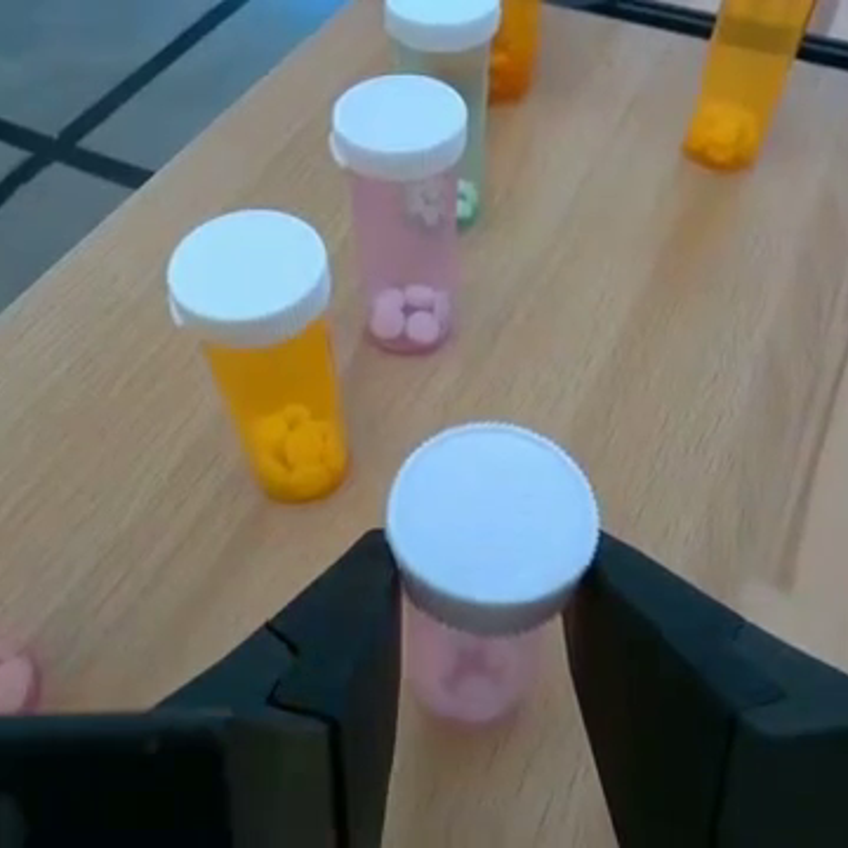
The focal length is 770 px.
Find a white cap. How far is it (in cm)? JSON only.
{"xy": [491, 514], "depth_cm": 9.4}
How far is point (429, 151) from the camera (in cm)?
14.6
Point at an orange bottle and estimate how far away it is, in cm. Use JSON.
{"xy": [512, 50], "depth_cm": 24.3}
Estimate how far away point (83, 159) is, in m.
1.806
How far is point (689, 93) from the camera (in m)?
0.253
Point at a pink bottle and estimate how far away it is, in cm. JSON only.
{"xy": [403, 114], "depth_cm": 15.0}
